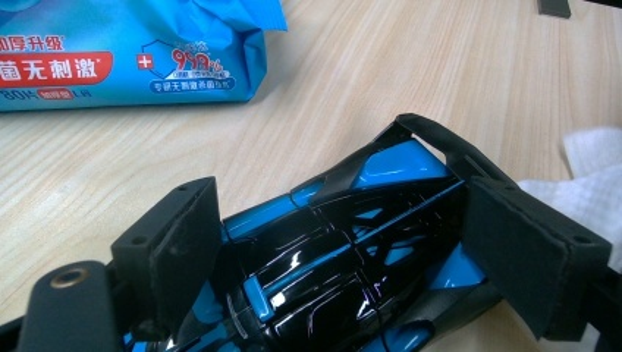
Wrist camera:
Which object has the greater depth, the blue-and-black toy car @ 351,242 or the white wipe @ 587,166? Reply in plain English.
=> The white wipe is the farther one.
Depth to the surface at 151,159, please. Answer in centimeters. No need to be exact. Reply in plain English.
=> It's about 15 cm away.
The surface at 31,96 vs the surface at 410,335: is the first one farther from the camera? (Y/N)
=> Y.
What's the camera's distance to the surface at 505,266 (centimeters)? No need to be exact. Reply in plain English.
=> 7 cm or so.
